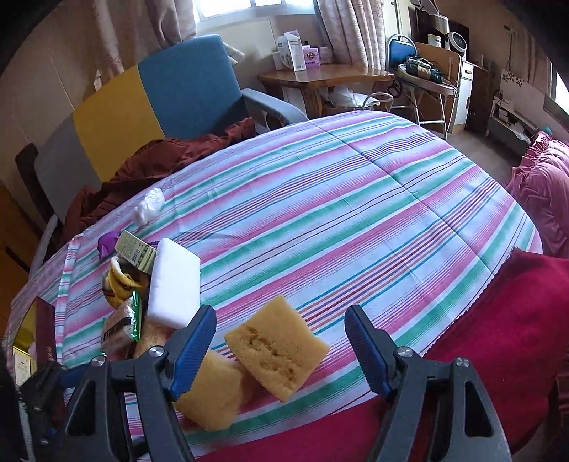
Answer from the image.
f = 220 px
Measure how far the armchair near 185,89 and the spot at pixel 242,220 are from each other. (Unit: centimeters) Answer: I get 79.8 cm.
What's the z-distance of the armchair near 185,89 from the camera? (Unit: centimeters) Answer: Its depth is about 66.7 cm.
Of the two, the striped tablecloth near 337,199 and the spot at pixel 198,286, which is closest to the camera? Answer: The spot at pixel 198,286, by the look of it.
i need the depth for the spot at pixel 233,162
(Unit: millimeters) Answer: It's roughly 394 mm from the lens.
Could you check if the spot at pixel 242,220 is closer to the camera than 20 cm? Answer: Nope
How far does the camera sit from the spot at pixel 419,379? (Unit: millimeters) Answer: I'd estimate 54 mm.
